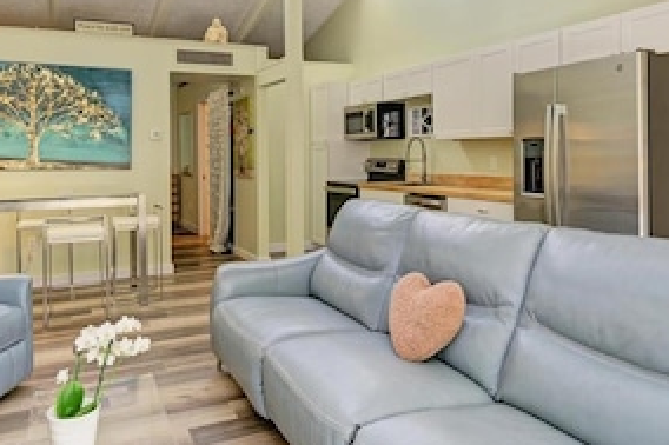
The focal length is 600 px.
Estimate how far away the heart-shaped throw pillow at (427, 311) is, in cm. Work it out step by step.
Edge pixels: (419, 272), (419, 363)
Physical size ≈ 32.6 cm
Size in pixels = 363 - 272 = 91 px
Depth = focal length · physical size / size in pixels = 600 · 32.6 / 91 = 214.9 cm
